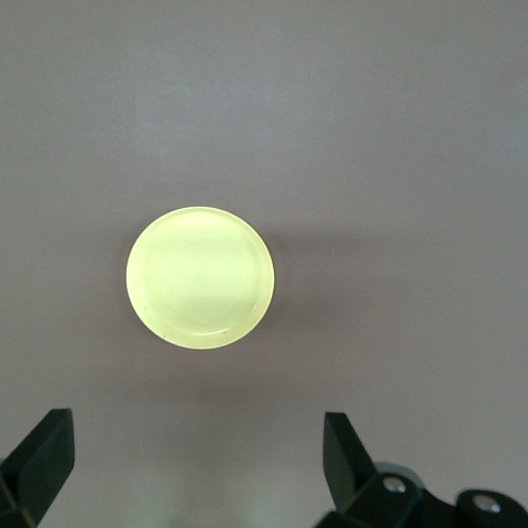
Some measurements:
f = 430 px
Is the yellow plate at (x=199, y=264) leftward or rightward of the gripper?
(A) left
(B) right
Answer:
(A) left
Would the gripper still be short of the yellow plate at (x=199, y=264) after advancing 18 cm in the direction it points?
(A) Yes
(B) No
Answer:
(A) Yes
